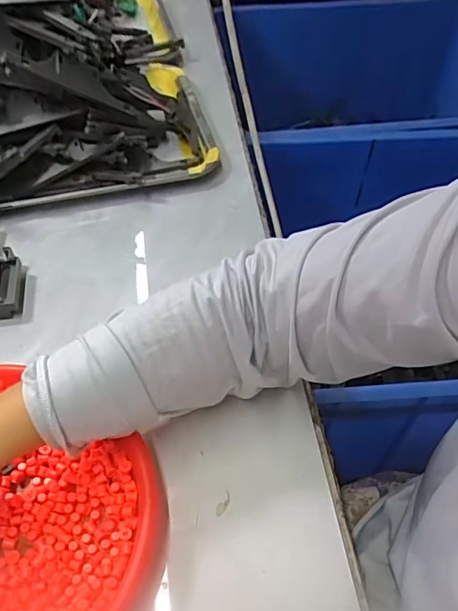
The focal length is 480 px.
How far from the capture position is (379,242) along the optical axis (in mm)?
271

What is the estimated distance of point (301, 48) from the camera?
53.94 inches

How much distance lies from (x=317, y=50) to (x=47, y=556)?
53.99 inches

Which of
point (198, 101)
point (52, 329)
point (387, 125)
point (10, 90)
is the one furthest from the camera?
point (387, 125)

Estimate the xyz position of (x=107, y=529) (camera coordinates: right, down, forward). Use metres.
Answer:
(-0.086, 0.158, 0.307)

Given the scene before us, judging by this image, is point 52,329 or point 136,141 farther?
point 136,141

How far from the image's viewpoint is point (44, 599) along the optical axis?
0.888 ft

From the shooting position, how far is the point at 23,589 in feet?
0.904

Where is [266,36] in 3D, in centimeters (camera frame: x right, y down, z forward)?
(8.7, -59.0, 131.7)

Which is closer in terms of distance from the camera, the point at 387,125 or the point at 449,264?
the point at 449,264

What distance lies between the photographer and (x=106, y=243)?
1.784 feet

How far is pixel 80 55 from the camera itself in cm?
53.2

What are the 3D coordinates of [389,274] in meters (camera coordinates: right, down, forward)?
(0.083, -0.011, 0.258)

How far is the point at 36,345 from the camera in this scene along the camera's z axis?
450 mm

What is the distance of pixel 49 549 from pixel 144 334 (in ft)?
0.526

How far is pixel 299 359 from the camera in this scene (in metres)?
0.326

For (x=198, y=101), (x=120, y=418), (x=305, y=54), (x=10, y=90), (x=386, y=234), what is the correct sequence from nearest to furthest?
1. (x=386, y=234)
2. (x=120, y=418)
3. (x=10, y=90)
4. (x=198, y=101)
5. (x=305, y=54)

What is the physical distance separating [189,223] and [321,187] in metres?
0.383

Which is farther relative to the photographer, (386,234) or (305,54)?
(305,54)

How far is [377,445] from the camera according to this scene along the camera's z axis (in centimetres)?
51.6

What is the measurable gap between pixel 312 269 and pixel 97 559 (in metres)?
0.236

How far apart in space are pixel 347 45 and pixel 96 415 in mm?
1329
